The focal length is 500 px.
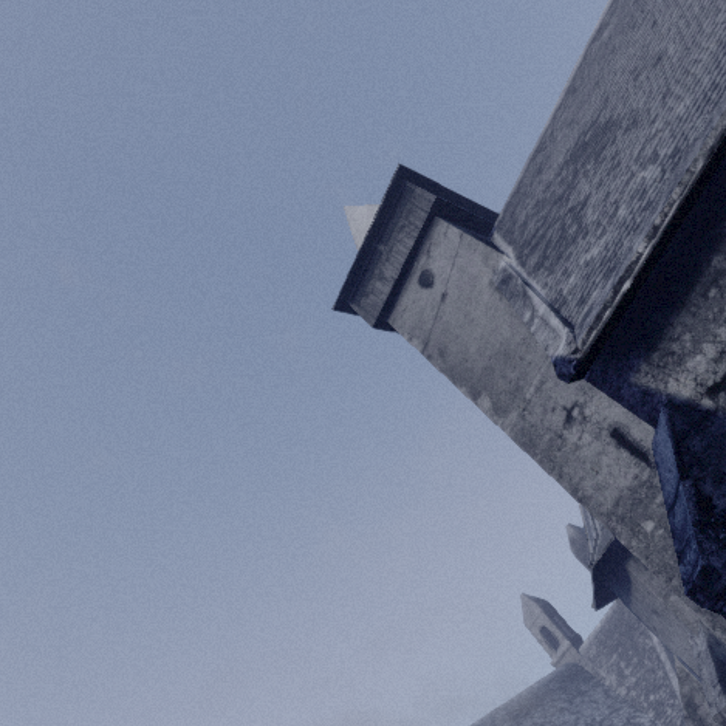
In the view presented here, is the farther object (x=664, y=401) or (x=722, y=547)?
(x=664, y=401)

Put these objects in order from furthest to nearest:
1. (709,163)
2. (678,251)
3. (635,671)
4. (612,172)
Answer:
(635,671) → (612,172) → (678,251) → (709,163)

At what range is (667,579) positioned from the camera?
7.53 m

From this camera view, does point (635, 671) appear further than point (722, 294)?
Yes

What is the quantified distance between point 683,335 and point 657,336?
0.28 metres

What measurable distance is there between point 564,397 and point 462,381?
2.47 metres

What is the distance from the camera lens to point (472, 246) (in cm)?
1103

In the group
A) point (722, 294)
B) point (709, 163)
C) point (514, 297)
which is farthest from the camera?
point (514, 297)

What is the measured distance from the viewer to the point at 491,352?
34.1 feet

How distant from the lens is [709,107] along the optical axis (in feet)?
17.5

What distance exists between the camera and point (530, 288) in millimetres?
8192

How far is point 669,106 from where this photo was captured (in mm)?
6235

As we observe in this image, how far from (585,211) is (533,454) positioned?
15.0 feet

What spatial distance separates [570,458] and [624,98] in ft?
20.8

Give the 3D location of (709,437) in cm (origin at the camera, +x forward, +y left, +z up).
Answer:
(495, -361, -74)

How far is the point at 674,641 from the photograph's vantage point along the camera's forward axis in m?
12.5

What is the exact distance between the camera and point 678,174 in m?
5.13

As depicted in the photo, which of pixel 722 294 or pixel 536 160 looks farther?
pixel 536 160

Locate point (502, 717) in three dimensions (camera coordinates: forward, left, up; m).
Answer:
(23.91, -6.66, -15.93)

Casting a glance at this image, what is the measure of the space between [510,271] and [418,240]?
11.4 ft

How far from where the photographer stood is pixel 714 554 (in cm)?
425

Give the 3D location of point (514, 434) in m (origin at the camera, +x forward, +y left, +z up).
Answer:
(9.81, -3.12, -1.35)

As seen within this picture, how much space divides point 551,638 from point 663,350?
30993mm
